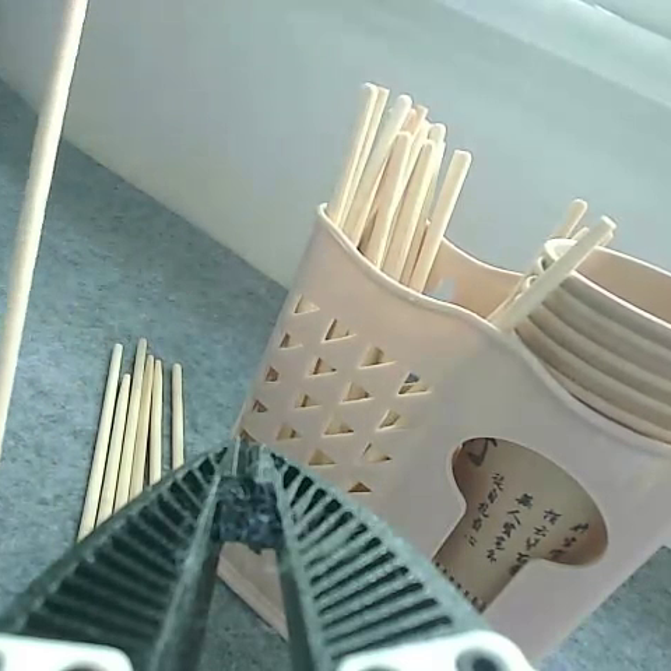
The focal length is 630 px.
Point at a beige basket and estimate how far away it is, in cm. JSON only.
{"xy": [382, 378], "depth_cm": 20.7}
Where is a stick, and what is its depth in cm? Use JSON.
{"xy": [102, 439], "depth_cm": 30.6}
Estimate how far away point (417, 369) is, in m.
0.199
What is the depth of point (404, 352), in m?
0.199
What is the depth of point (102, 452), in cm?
29.9
